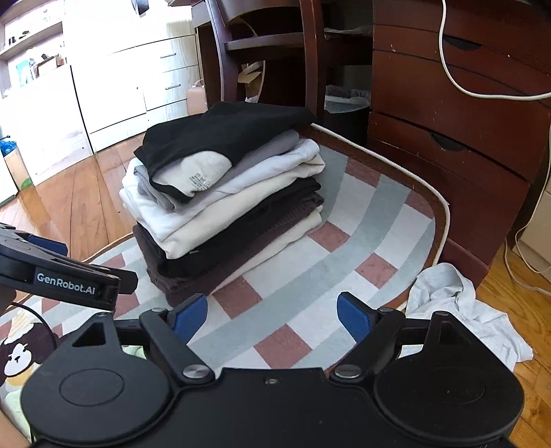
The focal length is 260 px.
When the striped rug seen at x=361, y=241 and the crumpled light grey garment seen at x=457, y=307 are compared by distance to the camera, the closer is the crumpled light grey garment.
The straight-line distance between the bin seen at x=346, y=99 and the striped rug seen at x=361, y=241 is 0.400 metres.
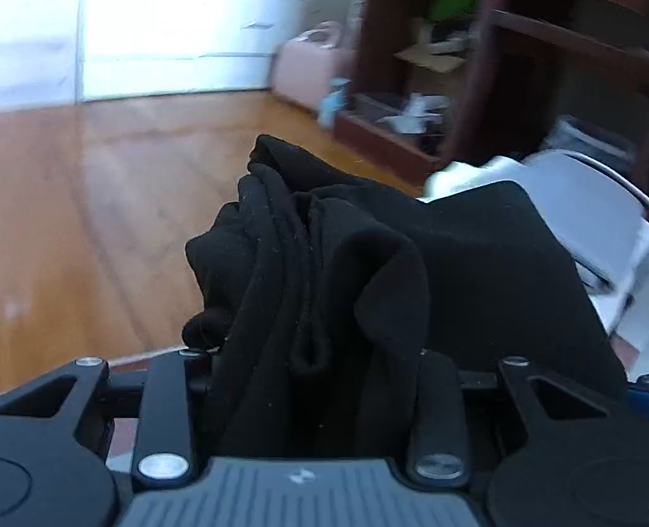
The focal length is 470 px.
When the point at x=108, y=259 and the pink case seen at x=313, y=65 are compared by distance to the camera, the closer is the point at x=108, y=259.
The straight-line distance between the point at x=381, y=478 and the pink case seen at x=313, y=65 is 1.378 metres.
